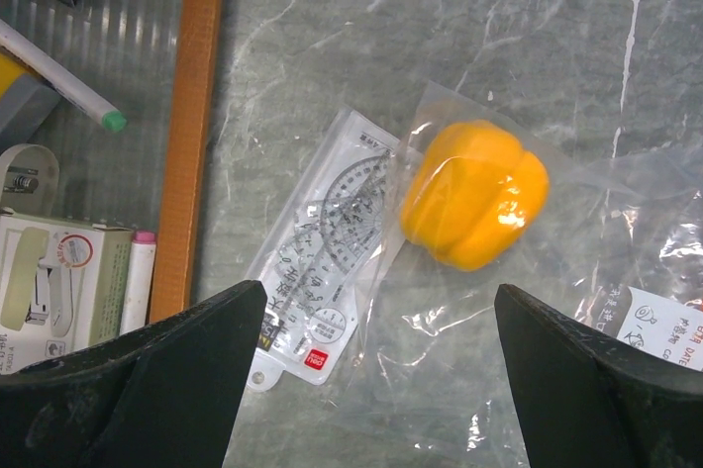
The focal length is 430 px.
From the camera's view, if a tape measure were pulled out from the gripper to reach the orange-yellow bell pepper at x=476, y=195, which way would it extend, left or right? Right
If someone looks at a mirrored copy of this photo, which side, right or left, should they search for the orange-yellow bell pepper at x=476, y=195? Left
